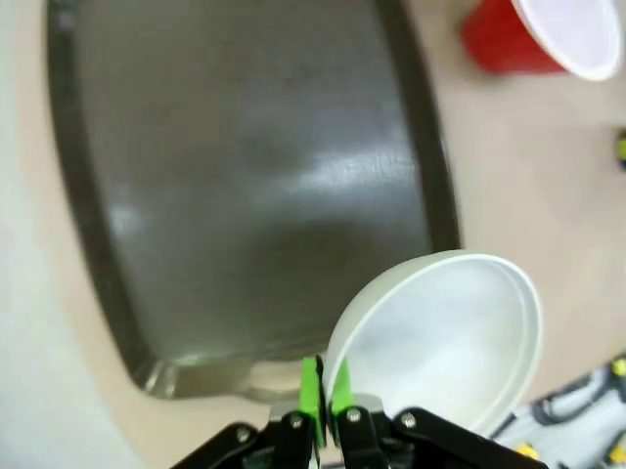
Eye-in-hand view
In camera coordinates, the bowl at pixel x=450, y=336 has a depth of 150 mm.
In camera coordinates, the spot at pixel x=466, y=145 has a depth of 273 mm.
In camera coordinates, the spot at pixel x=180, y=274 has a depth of 261 mm.
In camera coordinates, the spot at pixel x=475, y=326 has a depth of 148 mm.
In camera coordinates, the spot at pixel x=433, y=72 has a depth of 255 mm.
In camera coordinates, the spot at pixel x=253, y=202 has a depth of 253 mm.
